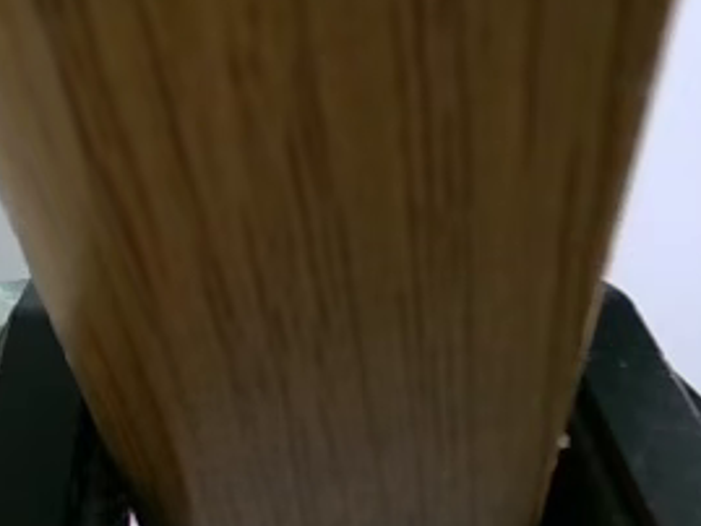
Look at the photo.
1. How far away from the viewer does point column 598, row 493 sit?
About 66 millimetres
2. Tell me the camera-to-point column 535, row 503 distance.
About 67 millimetres
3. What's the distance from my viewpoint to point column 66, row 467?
About 60 millimetres
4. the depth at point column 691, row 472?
About 65 millimetres
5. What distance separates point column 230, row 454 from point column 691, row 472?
About 27 millimetres
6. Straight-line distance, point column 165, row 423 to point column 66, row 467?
About 7 millimetres
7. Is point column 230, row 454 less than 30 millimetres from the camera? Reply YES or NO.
NO
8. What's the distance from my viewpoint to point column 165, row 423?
About 60 millimetres
